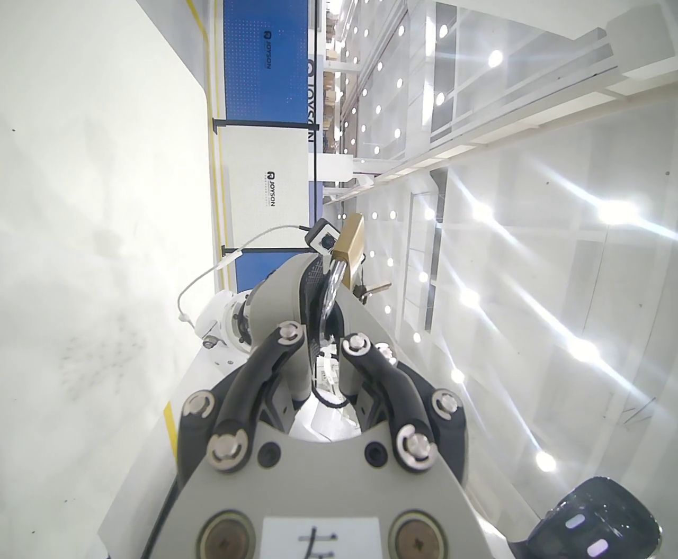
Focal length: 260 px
(1) How much is the distance from the point at [282, 22] to the point at [94, 473] in m? A rough figure will do. Tell me briefly.
Solution: Around 3.7 m.
(2) How much is the distance from the point at [293, 204] to the point at [106, 403] in m? A rough figure will do. Tell me briefly.
Solution: Around 3.0 m.
(3) How much is the distance from the point at [508, 508] to the point at [594, 133] in m? A rough figure will do. Tell me briefly.
Solution: Around 6.7 m.
(4) Camera-to-point at [508, 508] range in m? A rough figure will do. Tell me briefly.
Solution: Close to 4.5 m.
(5) What's nearer the camera in this picture, the point at [594, 133] or the point at [282, 22]? Tell me briefly.
Solution: The closer one is the point at [282, 22].
